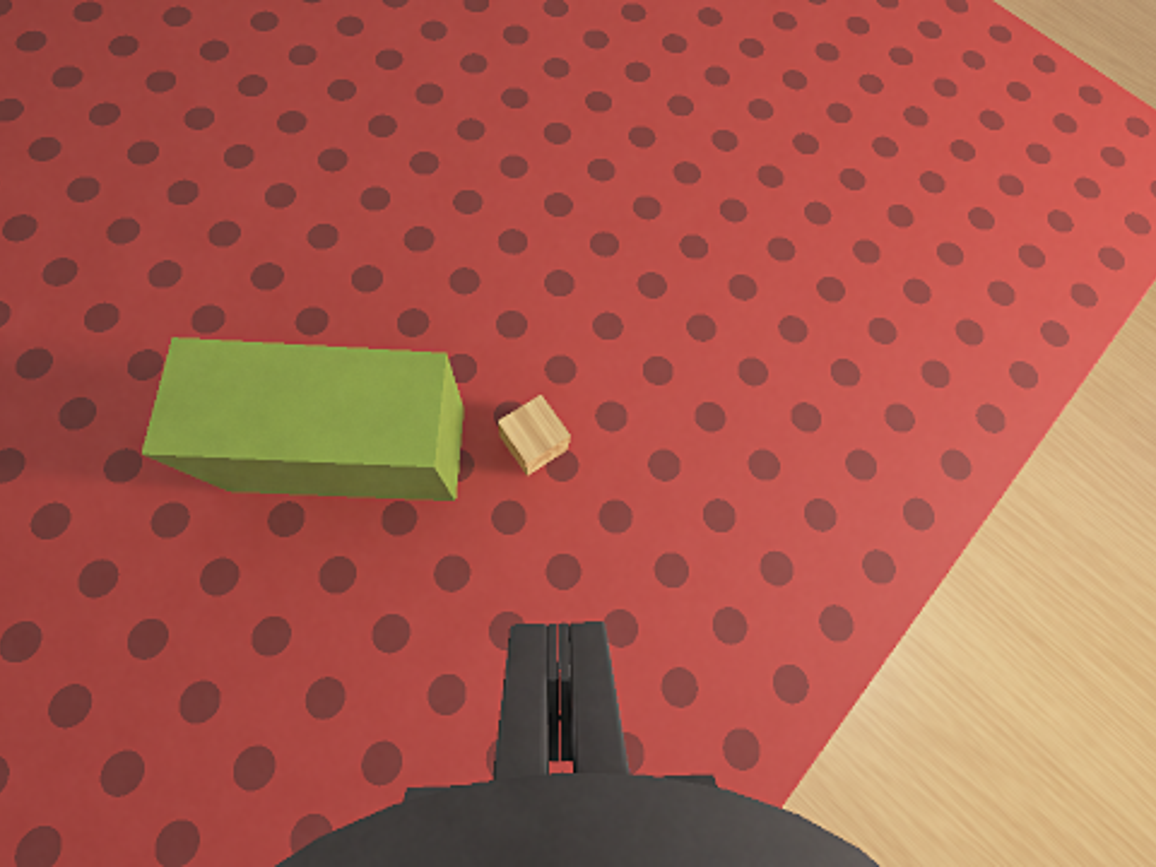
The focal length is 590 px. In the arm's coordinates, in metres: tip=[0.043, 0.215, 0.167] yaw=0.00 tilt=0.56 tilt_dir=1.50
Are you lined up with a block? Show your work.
Block: at (533, 434)
Where the gripper would land: (541, 636)
Gap right in the image ~ -0.003 m
Gap up in the image ~ 0.102 m
Image right, in the arm's axes = (cos(yaw), sin(yaw)) = (cos(0.00), sin(0.00)) = (1.000, 0.000)
Image up, in the arm's axes = (-sin(yaw), cos(yaw)) = (0.000, 1.000)
Move = gap right * image right + gap up * image up = -0.003 * (1.000, 0.000) + 0.102 * (0.000, 1.000) = (-0.003, 0.102) m
New position = tip + move = (0.043, 0.215) + (-0.003, 0.102) = (0.040, 0.317) m
Length of the move = sqrt((-0.003)**2 + 0.102**2) = 0.102 m
Lined up (within 0.02 m)? 0.102 >= 0.02, so no
